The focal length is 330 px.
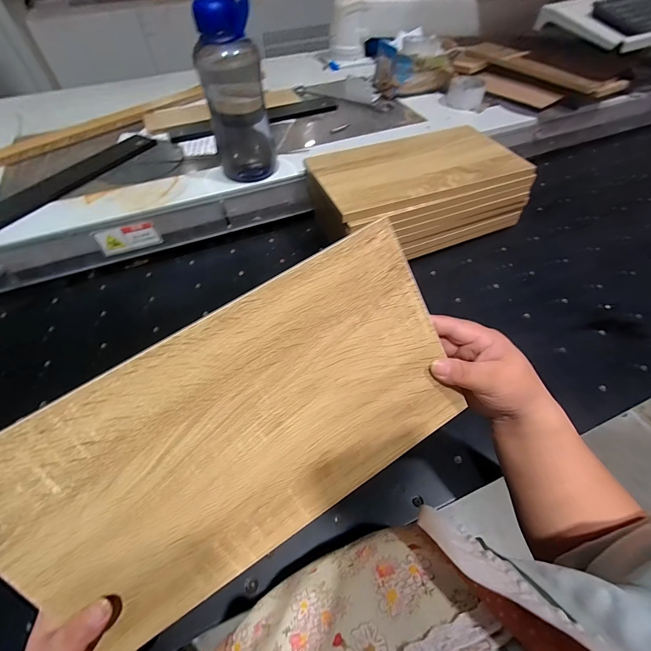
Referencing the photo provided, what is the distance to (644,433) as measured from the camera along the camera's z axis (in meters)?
1.322

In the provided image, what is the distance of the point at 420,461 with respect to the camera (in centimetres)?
40.3

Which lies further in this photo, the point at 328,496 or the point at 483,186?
the point at 483,186

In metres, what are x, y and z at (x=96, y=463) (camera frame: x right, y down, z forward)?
(-0.161, 0.097, 0.227)

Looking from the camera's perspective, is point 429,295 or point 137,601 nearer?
point 137,601

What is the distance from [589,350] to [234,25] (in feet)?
2.305

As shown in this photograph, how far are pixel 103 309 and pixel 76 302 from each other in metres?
0.060

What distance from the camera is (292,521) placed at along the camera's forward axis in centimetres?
27.8

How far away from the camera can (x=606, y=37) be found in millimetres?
650

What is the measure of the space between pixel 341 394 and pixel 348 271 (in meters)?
0.103

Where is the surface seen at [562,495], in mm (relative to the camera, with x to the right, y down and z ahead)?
(209, 150, 282)

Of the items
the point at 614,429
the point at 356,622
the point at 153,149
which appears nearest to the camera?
the point at 356,622

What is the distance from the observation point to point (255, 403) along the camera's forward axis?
0.254 m

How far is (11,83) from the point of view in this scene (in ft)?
4.856

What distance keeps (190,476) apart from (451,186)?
0.550 meters

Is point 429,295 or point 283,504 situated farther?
point 429,295

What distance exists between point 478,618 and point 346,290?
0.726 ft

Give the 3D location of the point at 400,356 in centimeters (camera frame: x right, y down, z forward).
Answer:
(6.6, 2.8, 28.6)

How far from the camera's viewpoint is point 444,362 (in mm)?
291

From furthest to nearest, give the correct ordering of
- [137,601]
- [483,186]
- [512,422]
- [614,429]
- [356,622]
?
[614,429]
[483,186]
[512,422]
[137,601]
[356,622]

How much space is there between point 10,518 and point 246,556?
167 mm

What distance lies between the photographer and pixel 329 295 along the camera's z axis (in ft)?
0.854

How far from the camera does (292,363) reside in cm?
25.8
